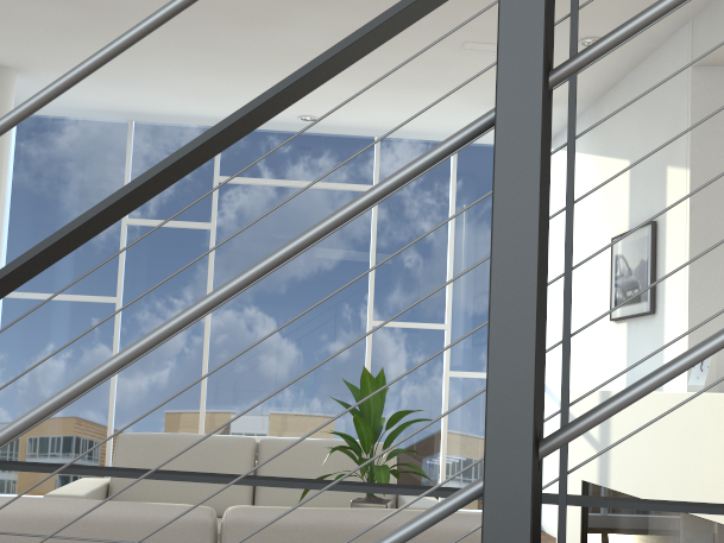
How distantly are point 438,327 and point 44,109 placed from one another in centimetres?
276

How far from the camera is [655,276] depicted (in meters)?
4.65

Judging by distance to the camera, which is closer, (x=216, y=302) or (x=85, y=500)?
(x=216, y=302)

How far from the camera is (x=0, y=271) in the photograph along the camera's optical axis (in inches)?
45.0

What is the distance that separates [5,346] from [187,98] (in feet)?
6.25

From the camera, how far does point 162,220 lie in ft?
21.5

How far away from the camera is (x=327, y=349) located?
6591 millimetres

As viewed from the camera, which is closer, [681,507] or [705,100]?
[681,507]

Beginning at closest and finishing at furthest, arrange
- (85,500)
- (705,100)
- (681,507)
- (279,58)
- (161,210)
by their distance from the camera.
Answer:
(681,507)
(85,500)
(705,100)
(279,58)
(161,210)

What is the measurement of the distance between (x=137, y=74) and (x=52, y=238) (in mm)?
4637

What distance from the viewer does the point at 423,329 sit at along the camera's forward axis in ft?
21.8

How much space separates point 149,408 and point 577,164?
9.68 ft

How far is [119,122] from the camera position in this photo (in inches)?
261

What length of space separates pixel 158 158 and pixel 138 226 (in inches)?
17.5

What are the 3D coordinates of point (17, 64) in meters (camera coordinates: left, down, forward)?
(1.79, -1.08, 5.51)

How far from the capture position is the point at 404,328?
21.8ft

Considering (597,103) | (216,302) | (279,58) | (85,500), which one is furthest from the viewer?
(597,103)

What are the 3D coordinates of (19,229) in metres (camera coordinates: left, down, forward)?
(2.10, -0.26, 6.51)

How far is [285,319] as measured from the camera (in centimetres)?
659

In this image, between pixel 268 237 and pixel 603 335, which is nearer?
pixel 603 335

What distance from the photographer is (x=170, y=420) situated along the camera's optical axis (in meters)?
6.47

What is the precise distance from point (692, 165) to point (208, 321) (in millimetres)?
3268

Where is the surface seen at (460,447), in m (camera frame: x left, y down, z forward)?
(-0.62, 1.10, 6.60)
